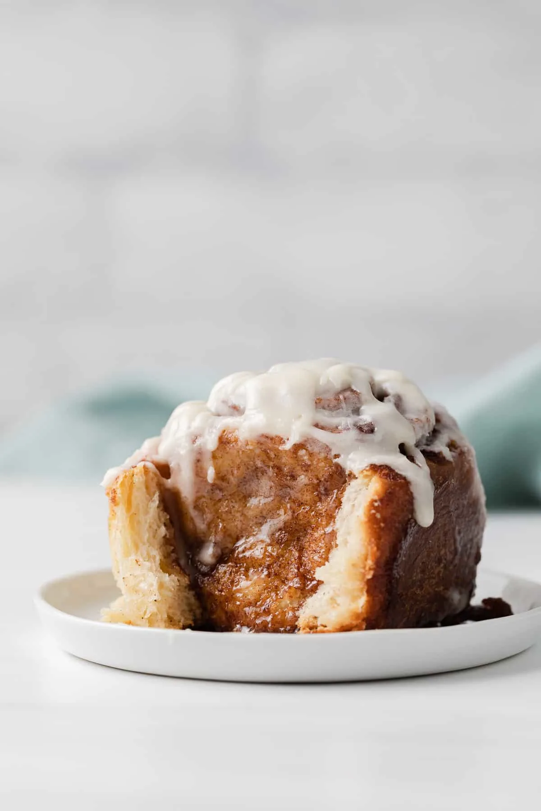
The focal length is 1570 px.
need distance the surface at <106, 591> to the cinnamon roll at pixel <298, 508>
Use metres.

0.075 m.

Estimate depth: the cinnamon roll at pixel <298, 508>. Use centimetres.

37.8 cm.

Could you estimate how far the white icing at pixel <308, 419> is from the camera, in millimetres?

374 mm.

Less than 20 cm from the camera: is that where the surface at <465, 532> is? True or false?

False.

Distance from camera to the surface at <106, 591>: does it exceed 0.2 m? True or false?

True.

